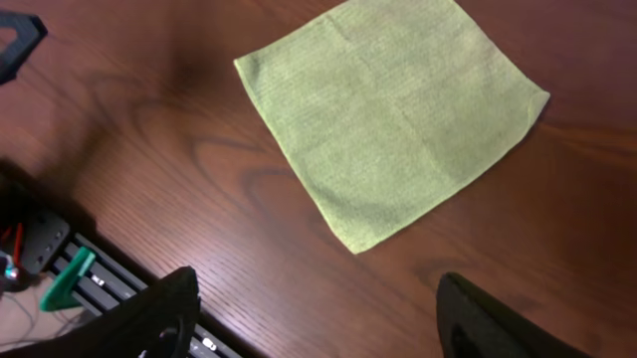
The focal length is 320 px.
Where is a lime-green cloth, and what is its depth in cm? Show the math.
Location: (396, 103)
Edge pixels: (290, 162), (487, 37)
Span in pixels = √((487 - 290)² + (162 - 37)²) = 233 px
True span ≈ 30.1 cm
Distance from the camera = focal length · true span / span in pixels = 320 · 30.1 / 233 = 41.3 cm
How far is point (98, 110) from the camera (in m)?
0.46
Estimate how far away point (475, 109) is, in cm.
39.1
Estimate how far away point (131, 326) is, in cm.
6.6
